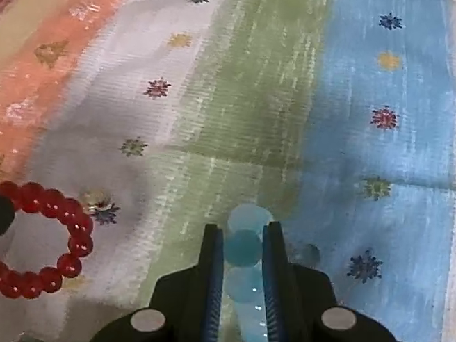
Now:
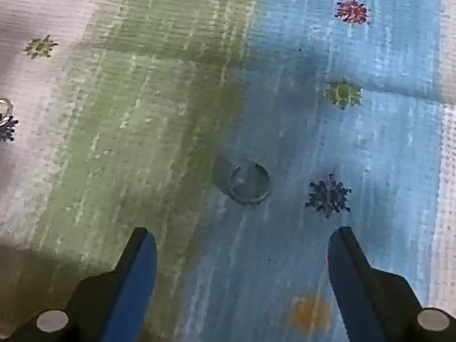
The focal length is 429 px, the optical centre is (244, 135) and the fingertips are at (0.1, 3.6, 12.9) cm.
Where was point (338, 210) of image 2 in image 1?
[372, 277]
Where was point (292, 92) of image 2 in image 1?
[337, 190]
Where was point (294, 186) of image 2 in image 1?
[338, 261]
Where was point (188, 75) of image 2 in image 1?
[257, 175]
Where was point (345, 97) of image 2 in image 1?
[378, 191]
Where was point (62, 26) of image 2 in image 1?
[149, 129]
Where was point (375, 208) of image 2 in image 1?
[399, 275]
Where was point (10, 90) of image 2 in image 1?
[109, 181]
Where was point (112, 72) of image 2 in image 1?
[196, 172]
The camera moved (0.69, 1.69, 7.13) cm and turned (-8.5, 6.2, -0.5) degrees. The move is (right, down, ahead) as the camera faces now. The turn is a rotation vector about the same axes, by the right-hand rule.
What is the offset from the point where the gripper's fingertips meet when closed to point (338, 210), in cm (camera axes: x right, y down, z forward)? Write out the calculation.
Same point in image 1: (372, 277)
Lens distortion: too large to triangulate
Depth by eye ≈ 20.5 cm
Right of the camera ≈ 4.6 cm
Down from the camera ≈ 3.7 cm
Offset = (right, down, depth) − fingertips = (4.6, 3.7, 20.5) − (0.1, 3.6, 12.9) = (4.5, 0.1, 7.6) cm
Is that point where the fingertips would close? no
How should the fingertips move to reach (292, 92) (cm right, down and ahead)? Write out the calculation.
Same point in image 1: (337, 190)
Lens distortion: small
Corrected for the turn = (337, 190) rotated by (8.5, -6.2, 0.5) degrees = (289, 126)
Parallax in y = 126 − 92 = 34 px
Pixels from centre = 126 − 135 = -9 px
Depth = (focal length × move down − pixels from centre × move ahead) / parallax = (429 × 1.69 − (-9) × 7.13) / 34 = (725.01 − (-64.17)) / 34 = 789.18 / 34 = 23.2 cm
Right of the camera = (x − centre x) × depth / focal length = (292 − 244) × 23.2 / 429 = 2.6 cm
Down from the camera = (y − centre y) × depth / focal length = (92 − 135) × 23.2 / 429 = -2.3 cm
Offset = (right, down, depth) − fingertips = (2.6, -2.3, 23.2) − (0.1, 3.6, 12.9) = (2.5, -5.9, 10.3) cm
Is that point where the fingertips would close? no
